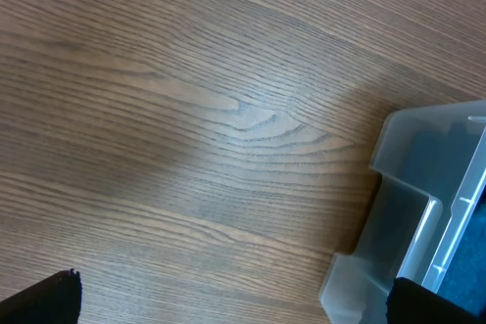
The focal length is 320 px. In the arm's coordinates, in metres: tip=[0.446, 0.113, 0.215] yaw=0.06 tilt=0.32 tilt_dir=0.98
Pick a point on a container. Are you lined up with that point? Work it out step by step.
Container: pixel (441, 141)
Going straight down, the gripper lands at: (186, 167)
Gap right in the picture ≈ 0.200 m
Gap up in the picture ≈ 0.032 m
Picture right, in the arm's axes = (cos(yaw), sin(yaw)) = (cos(0.06), sin(0.06)) = (0.998, 0.060)
Picture up, in the arm's axes = (-sin(yaw), cos(yaw)) = (-0.060, 0.998)
Move = gap right · picture right + gap up · picture up = 0.200 · (0.998, 0.060) + 0.032 · (-0.060, 0.998) = (0.198, 0.044) m
Target = tip + move = (0.446, 0.113) + (0.198, 0.044) = (0.644, 0.157) m
Length of the move = √(0.198² + 0.044²) = 0.203 m
Lined up (within 0.02 m)? 0.203 ≥ 0.02, so no
